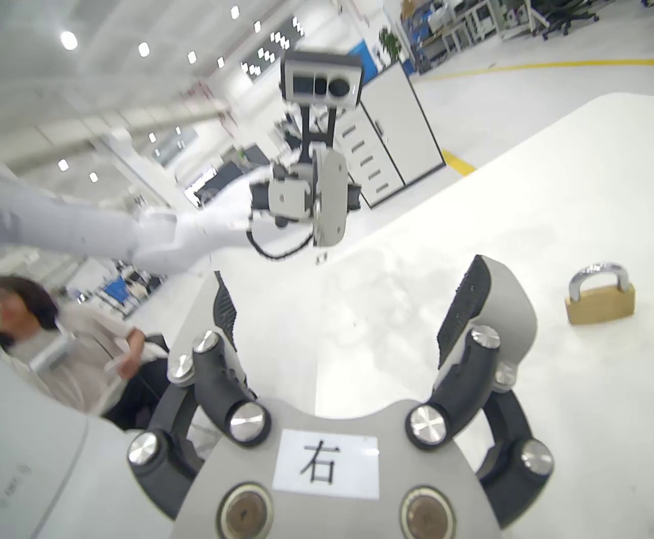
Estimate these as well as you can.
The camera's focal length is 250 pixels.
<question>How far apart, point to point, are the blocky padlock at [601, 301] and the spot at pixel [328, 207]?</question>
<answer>Approximately 22 centimetres</answer>
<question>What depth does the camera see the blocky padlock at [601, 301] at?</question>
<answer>Approximately 17 centimetres</answer>
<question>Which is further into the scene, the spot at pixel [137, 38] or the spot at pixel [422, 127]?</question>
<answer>The spot at pixel [137, 38]</answer>
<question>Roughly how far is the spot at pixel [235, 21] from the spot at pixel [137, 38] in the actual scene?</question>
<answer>Approximately 237 centimetres</answer>
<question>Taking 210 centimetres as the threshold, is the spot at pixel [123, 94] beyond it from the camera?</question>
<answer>Yes</answer>
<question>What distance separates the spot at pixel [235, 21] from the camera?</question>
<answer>Approximately 491 centimetres</answer>
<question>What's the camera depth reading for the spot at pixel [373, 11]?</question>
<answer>Approximately 502 centimetres</answer>
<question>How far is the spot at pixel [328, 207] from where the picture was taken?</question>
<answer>Approximately 20 centimetres</answer>
